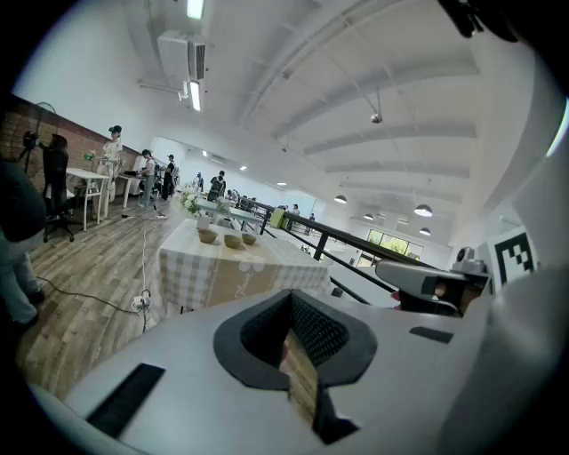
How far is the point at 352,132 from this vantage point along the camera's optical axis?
3.099m

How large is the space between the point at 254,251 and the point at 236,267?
0.694 ft

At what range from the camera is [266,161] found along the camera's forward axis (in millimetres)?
4591

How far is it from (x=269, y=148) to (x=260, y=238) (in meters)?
4.450

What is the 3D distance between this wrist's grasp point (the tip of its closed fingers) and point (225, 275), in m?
0.583

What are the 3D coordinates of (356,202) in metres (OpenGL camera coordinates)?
(3.491, 1.165, -6.230)

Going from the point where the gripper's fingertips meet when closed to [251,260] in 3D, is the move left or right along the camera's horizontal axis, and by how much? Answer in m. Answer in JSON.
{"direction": "left", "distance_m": 0.188}

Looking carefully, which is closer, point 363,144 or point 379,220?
point 363,144

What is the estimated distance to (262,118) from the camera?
3386 millimetres

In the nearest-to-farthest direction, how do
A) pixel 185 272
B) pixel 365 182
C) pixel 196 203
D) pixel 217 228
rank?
pixel 185 272
pixel 196 203
pixel 217 228
pixel 365 182

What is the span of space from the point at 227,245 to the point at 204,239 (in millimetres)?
127

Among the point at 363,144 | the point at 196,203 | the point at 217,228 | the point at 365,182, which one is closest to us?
the point at 196,203

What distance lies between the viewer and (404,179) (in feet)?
12.675

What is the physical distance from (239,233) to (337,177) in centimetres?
581.3

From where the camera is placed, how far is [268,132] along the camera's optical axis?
13.587ft

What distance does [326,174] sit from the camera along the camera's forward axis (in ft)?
18.827

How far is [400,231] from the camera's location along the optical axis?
5.356 meters

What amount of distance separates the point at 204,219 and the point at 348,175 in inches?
229.70

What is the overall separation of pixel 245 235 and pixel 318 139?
14.449 ft

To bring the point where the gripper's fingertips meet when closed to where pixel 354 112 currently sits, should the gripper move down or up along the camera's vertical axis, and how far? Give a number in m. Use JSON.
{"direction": "up", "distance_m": 2.667}

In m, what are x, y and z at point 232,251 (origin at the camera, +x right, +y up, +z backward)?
(-0.292, -0.138, -0.682)

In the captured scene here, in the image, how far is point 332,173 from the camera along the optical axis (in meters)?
5.579

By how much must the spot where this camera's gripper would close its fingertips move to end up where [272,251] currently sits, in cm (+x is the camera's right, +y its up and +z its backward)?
(-10.8, -12.8, -79.0)

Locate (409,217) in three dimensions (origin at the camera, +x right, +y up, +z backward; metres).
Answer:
(5.934, 0.395, -5.186)

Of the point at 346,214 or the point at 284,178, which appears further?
the point at 346,214

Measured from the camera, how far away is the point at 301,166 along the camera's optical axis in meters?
5.188
